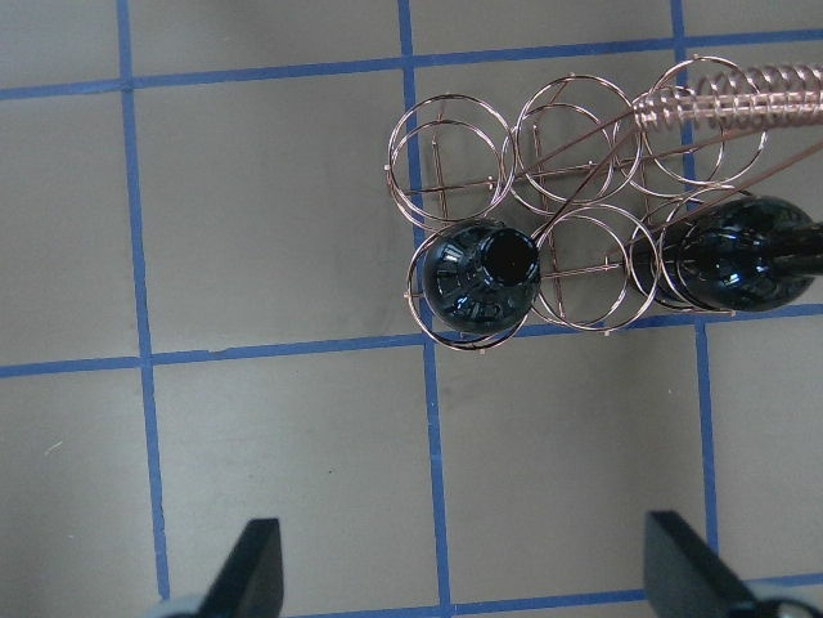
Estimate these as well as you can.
The TCP must translate sideways to align with the basket at <733, 97>, by 91 mm right.
The basket at <733, 97> lies ahead of the gripper tips, along the gripper axis, by 42 mm.
